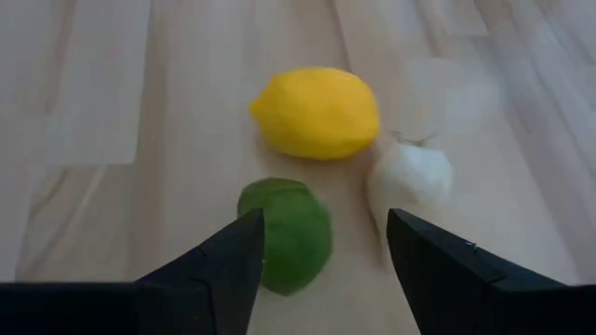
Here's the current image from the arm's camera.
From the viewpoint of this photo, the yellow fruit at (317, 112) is fifteen centimetres away.
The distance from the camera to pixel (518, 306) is five centimetres.
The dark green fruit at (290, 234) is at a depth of thirteen centimetres.
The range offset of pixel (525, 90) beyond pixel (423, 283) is sixteen centimetres.
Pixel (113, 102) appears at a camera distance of eighteen centimetres.
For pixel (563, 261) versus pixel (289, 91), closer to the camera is pixel (289, 91).
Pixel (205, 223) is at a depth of sixteen centimetres.
